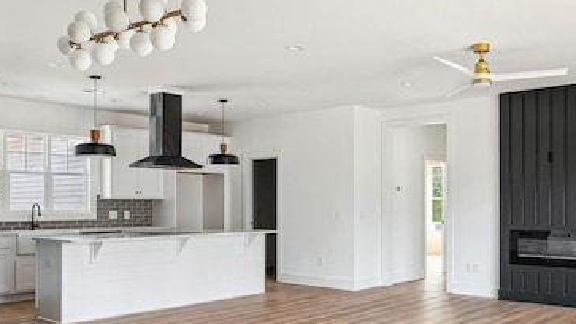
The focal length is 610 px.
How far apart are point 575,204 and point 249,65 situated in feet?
13.1

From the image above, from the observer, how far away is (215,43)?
543cm

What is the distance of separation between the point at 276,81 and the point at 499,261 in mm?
3543

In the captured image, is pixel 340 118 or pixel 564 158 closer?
pixel 564 158

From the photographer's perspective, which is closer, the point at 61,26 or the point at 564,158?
the point at 61,26

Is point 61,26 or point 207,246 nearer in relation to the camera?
point 61,26

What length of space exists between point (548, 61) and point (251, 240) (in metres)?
4.33

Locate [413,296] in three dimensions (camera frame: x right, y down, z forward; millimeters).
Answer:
(1641, 1754, 7744)

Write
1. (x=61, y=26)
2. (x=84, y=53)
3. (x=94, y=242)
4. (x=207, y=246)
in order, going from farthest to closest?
(x=207, y=246), (x=94, y=242), (x=61, y=26), (x=84, y=53)

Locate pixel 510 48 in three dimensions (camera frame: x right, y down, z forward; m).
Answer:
(1.95, -1.00, 5.26)

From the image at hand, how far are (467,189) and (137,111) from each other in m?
5.11

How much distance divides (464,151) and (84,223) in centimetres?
542

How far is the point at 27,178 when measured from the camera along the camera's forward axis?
8.49m

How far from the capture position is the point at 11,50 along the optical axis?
580 centimetres

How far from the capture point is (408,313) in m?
6.54

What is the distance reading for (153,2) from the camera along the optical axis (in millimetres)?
2828

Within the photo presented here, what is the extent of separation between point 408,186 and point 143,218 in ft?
13.7

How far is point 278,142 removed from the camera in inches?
378

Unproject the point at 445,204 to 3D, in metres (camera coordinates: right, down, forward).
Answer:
(2.16, 0.58, 8.18)

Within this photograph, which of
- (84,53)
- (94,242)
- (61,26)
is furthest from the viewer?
(94,242)

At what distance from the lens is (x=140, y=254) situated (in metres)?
6.96

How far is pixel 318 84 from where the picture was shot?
281 inches

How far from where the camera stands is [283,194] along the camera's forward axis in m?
9.46
